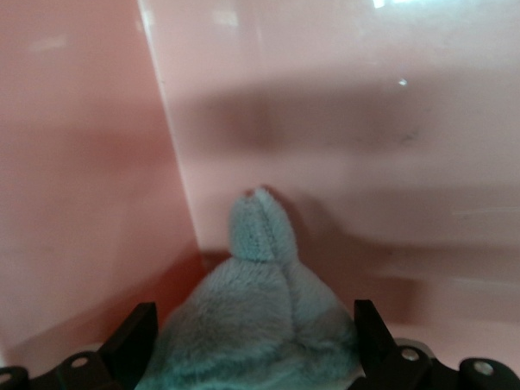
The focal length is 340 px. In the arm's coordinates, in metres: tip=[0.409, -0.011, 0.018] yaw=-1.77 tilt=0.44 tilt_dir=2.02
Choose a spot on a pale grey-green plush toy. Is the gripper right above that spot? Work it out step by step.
Pale grey-green plush toy: pixel (259, 322)
Where the gripper would land: (274, 275)
Error right in the image ≈ 0.014 m (measured parallel to the ground, though from here the point appears left of the landing spot)
Error up in the image ≈ 0.018 m (measured parallel to the ground, though from here the point appears below the landing spot)
Image right, in the arm's axes = (cos(yaw), sin(yaw)) = (cos(-1.77), sin(-1.77)) = (-0.198, -0.980)
Image up, in the arm's axes = (-sin(yaw), cos(yaw)) = (0.980, -0.198)
Move = error right × image right + error up × image up = 0.014 × (-0.198, -0.980) + 0.018 × (0.980, -0.198) = (0.015, -0.017) m
New position = tip + move = (0.409, -0.011) + (0.015, -0.017) = (0.424, -0.028) m
Distance to move = √(0.015² + (-0.017)²) = 0.023 m
Lined up (within 0.02 m)? 0.023 ≥ 0.02, so no
